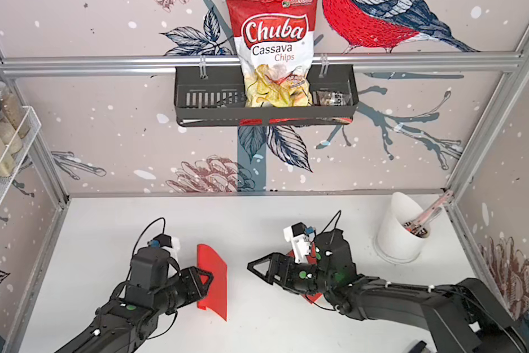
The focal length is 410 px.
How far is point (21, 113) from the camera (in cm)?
89.2
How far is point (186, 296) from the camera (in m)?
0.79
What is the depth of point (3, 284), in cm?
99.7
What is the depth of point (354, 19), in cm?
91.4
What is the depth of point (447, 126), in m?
1.16
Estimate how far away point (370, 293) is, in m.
0.69
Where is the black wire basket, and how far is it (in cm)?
(205, 96), 95.6 cm
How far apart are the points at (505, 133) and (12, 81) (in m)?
1.22
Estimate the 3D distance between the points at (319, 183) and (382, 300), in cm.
66.1
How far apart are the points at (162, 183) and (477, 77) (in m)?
0.90
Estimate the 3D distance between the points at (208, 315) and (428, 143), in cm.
82.3
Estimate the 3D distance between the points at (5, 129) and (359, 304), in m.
0.78
